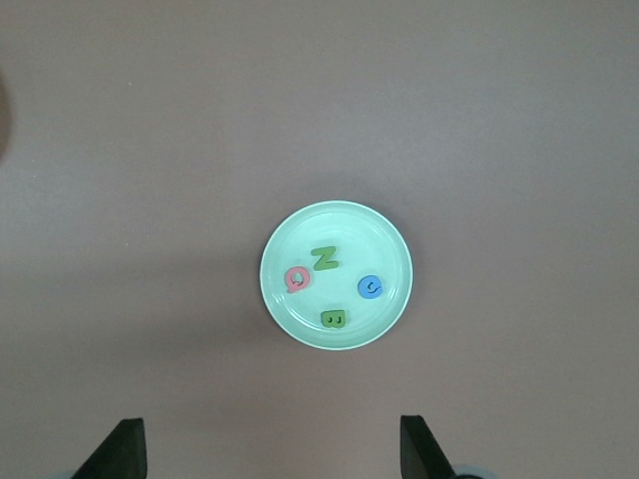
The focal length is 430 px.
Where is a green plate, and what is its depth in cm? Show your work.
Location: (337, 270)
Edge pixels: (260, 275), (412, 275)
Size in the image = 412 − 260 = 152 px
Physical size ≈ 19.9 cm
Depth = focal length × physical size / size in the image = 430 × 19.9 / 152 = 56.3 cm
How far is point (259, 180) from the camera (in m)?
0.57
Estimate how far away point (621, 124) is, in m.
0.54
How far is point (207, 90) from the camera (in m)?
0.56
